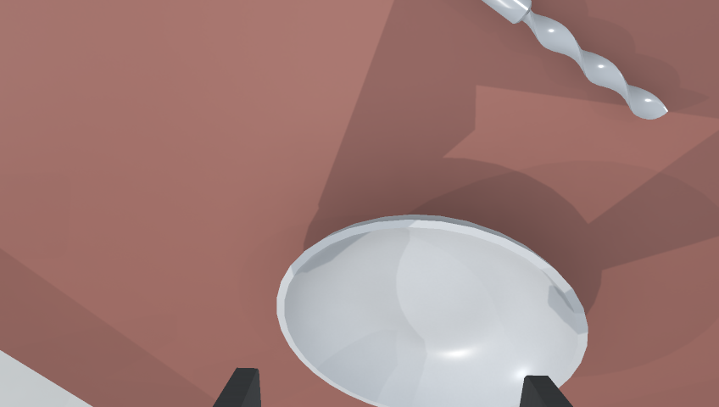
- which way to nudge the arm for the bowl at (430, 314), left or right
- right
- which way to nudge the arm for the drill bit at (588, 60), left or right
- right
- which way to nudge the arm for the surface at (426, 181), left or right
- right
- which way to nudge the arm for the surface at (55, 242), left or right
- left
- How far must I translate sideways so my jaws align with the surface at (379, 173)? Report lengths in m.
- left 0.003 m
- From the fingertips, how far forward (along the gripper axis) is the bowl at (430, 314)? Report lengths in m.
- approximately 0.054 m
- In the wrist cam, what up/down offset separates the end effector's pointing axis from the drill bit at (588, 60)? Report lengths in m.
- up 0.096 m
